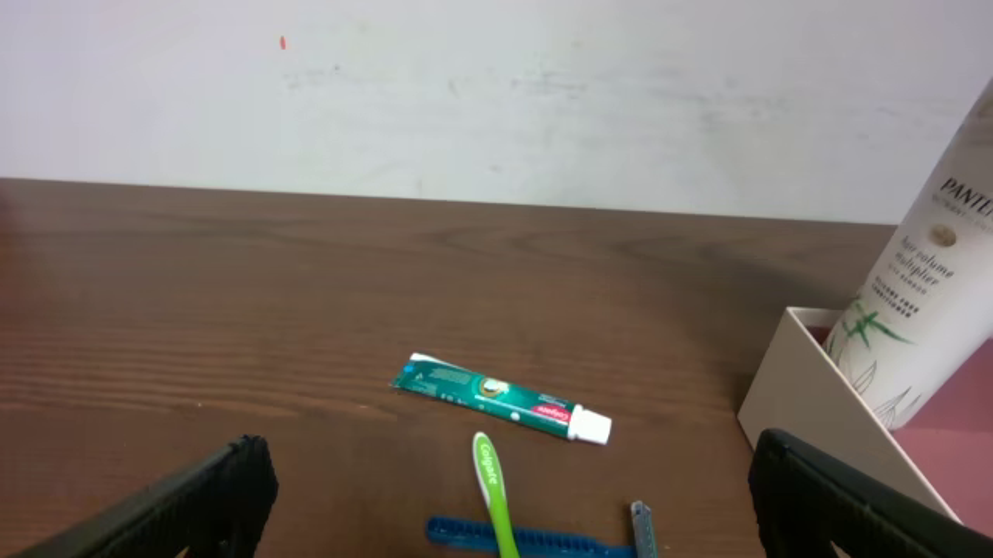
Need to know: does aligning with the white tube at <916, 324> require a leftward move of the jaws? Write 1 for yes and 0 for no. 0
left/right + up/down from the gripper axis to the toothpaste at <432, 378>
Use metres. Left by 0.044 m / down by 0.133 m.
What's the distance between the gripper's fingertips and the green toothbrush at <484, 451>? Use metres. About 0.195 m.
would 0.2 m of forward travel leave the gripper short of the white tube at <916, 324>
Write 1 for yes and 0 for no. 0
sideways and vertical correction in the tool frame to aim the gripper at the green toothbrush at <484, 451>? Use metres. Left by 0.008 m / down by 0.137 m.
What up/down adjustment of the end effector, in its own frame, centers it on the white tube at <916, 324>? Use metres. Down by 0.044 m.
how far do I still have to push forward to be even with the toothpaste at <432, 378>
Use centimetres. About 20.0 cm.
